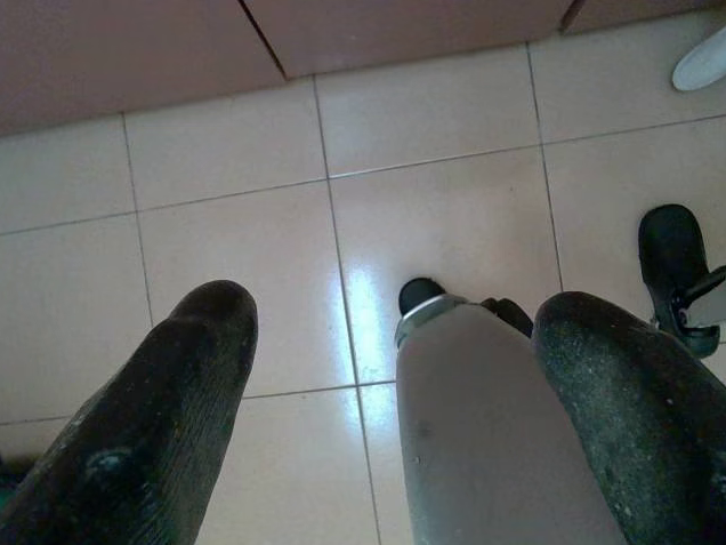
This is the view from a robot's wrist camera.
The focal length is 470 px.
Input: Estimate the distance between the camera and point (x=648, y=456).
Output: Point (x=648, y=456) is at a depth of 7 centimeters.
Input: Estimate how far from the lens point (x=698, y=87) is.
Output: Point (x=698, y=87) has a depth from the camera of 58 centimeters.
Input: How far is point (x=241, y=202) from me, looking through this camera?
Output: The camera's distance to point (x=241, y=202) comes out to 66 centimeters.
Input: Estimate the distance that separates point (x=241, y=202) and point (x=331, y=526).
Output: Measured point to point, point (x=241, y=202) and point (x=331, y=526) are 49 centimeters apart.
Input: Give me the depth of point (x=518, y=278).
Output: Point (x=518, y=278) is at a depth of 61 centimeters.
